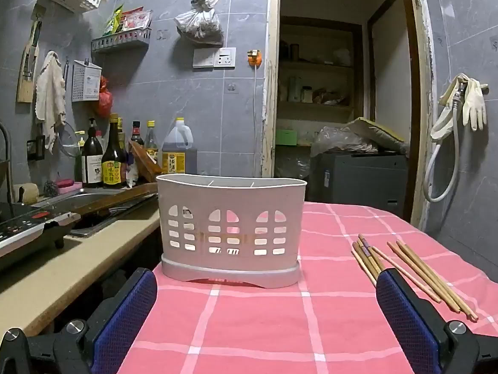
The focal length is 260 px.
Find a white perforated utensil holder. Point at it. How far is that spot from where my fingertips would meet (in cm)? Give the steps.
Where the fingertips would meet: at (263, 264), depth ≈ 13.1 cm
White perforated utensil holder: at (235, 230), depth ≈ 29.9 cm
Forward = object depth - fingertip depth = 29.9 - 13.1 = 16.8 cm
Right of the fingertips ≈ -3.3 cm
Down from the fingertips ≈ 0.5 cm
Straight-line distance = sqrt(forward^2 + right^2 + down^2) = sqrt(16.8^2 + (-3.3)^2 + 0.5^2) = 17.1 cm
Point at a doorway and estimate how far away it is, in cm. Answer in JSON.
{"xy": [348, 24], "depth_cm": 196.5}
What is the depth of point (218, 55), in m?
0.924
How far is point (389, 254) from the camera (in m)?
0.409
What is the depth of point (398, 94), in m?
1.528
